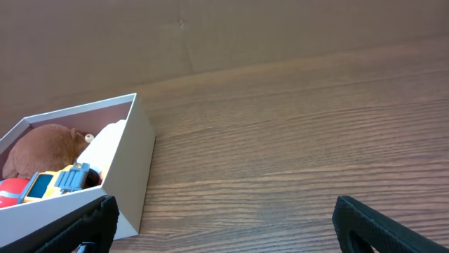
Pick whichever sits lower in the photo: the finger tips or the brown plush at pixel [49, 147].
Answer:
the finger tips
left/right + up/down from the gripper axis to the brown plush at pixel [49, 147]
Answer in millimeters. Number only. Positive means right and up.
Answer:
(-245, -89)
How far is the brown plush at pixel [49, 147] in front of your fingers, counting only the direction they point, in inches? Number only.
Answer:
7.9
